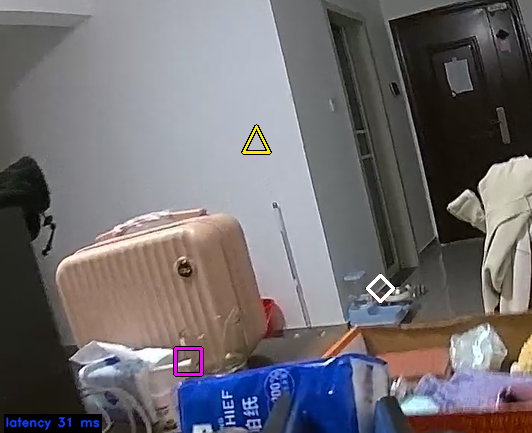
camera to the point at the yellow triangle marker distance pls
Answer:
roughly 3.15 m
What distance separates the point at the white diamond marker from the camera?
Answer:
roughly 3.67 m
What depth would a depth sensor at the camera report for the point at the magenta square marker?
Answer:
roughly 0.72 m
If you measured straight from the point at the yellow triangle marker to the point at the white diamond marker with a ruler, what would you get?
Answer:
roughly 1.35 m
